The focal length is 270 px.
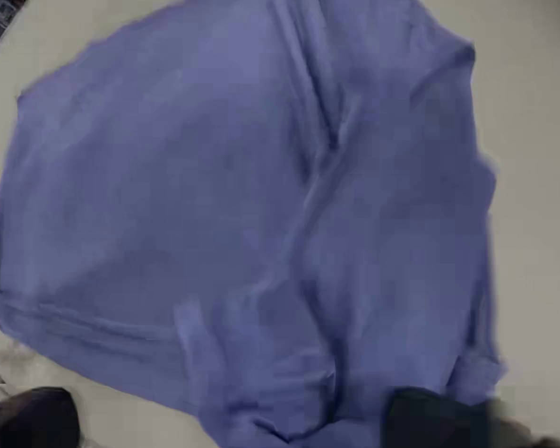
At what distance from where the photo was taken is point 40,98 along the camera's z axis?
266 millimetres

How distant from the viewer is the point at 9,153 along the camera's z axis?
0.861 feet

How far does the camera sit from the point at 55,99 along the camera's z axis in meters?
0.256

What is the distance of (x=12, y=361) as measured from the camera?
202mm

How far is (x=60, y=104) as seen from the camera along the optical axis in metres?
0.253

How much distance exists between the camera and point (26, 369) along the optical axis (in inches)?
7.80

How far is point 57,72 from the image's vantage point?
26.5 centimetres

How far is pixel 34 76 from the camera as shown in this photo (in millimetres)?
294
